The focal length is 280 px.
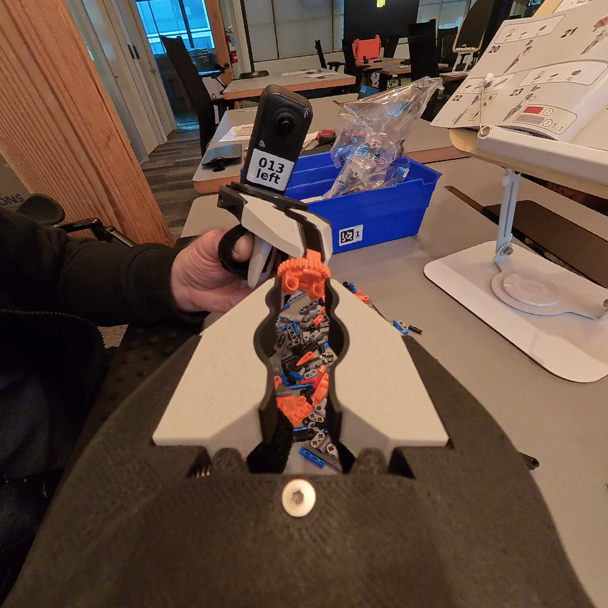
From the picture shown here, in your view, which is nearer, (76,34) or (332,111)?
(76,34)

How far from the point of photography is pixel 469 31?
7.904ft

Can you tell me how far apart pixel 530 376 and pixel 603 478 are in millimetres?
91

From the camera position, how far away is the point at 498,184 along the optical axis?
0.613 metres

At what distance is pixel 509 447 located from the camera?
0.203ft

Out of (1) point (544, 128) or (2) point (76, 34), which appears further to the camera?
(2) point (76, 34)

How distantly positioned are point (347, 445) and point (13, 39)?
2.427 ft

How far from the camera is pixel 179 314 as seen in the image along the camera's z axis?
0.320m

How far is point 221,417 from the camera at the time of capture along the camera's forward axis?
6.7cm

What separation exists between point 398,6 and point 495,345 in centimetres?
708.6

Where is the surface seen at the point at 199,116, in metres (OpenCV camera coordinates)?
(-0.667, -1.190, 1.776)

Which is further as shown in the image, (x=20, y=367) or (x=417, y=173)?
(x=417, y=173)

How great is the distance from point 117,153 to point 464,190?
765mm

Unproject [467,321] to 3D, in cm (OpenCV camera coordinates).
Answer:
(19.9, 2.2, 33.9)

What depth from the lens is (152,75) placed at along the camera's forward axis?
4.609 metres

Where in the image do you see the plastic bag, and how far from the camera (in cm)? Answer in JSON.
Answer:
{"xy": [372, 141], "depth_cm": 34.5}

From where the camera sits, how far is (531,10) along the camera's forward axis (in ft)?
14.855

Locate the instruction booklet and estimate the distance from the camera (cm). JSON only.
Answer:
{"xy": [551, 83], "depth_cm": 25.9}

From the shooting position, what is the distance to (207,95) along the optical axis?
78.50 inches
